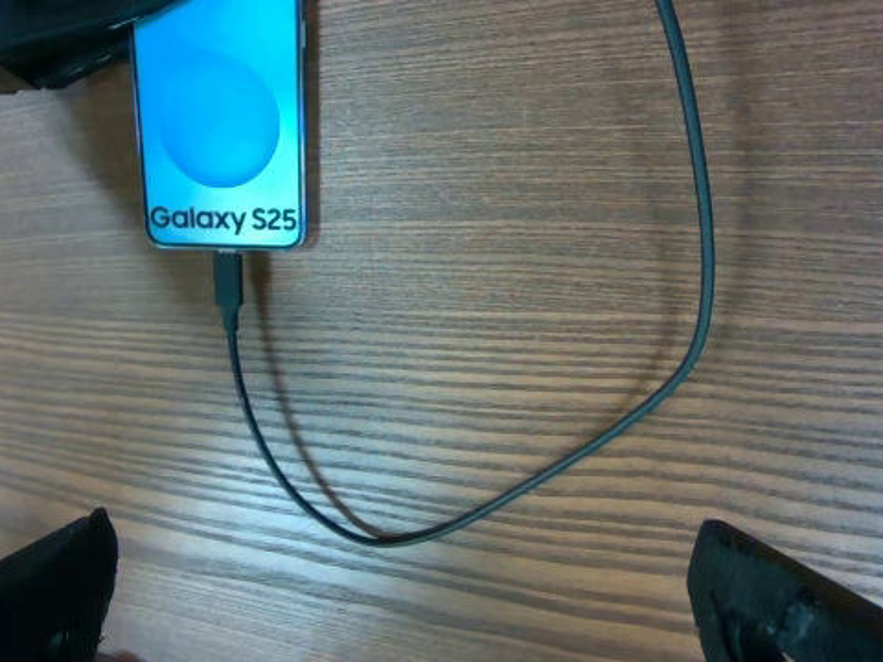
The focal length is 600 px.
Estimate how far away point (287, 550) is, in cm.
29.9
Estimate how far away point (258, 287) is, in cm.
27.1
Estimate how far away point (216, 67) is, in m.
0.233
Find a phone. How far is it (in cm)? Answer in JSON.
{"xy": [217, 46], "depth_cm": 23.1}
